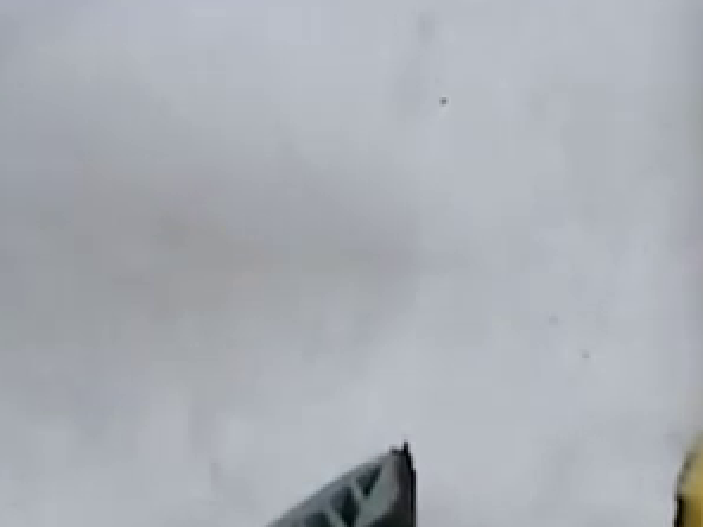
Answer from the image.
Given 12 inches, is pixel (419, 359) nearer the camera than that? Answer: Yes.
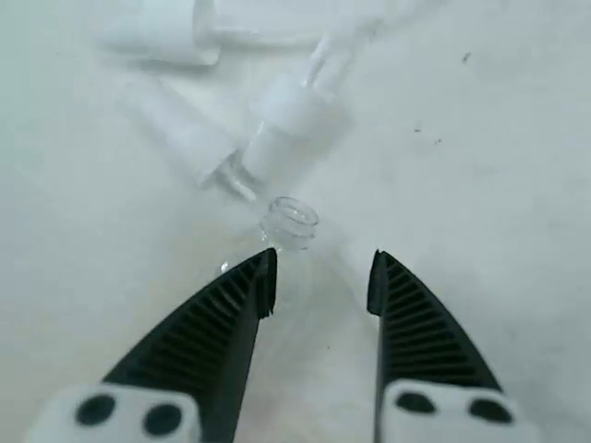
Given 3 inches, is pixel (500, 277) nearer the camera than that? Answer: No.
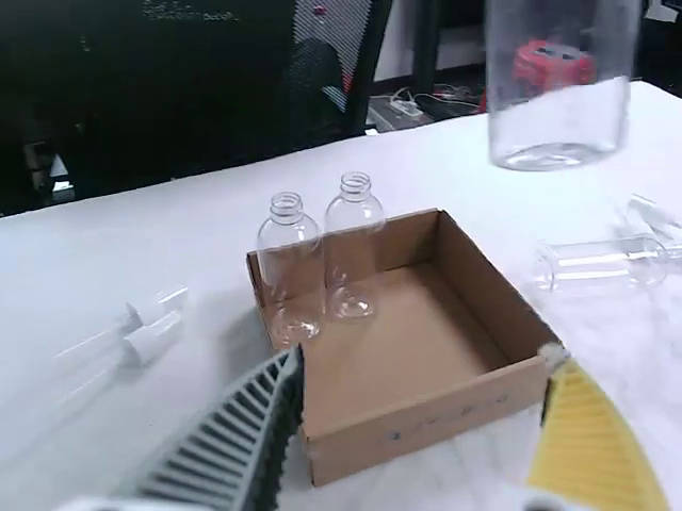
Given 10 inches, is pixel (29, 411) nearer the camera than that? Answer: No.
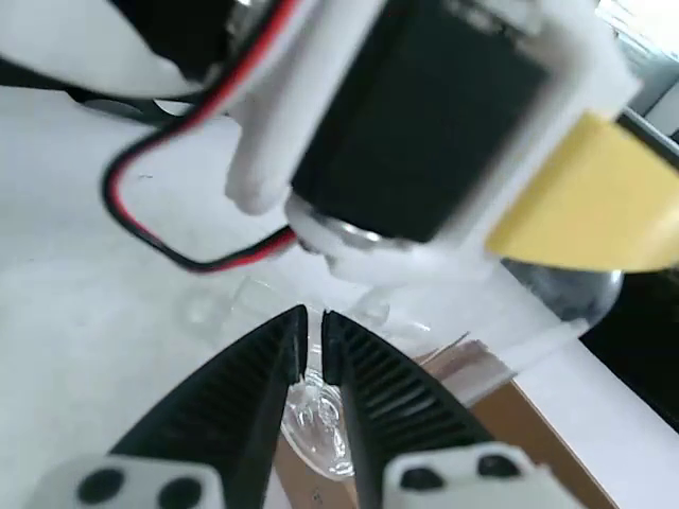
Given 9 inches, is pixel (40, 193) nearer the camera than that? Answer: No.
